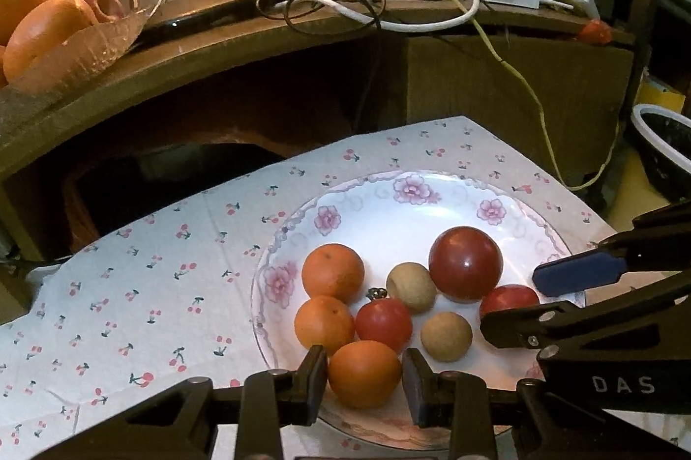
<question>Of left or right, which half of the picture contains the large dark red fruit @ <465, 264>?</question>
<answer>right</answer>
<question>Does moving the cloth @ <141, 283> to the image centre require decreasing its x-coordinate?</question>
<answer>no</answer>
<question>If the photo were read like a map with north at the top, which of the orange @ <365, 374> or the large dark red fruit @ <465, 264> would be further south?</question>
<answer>the orange</answer>
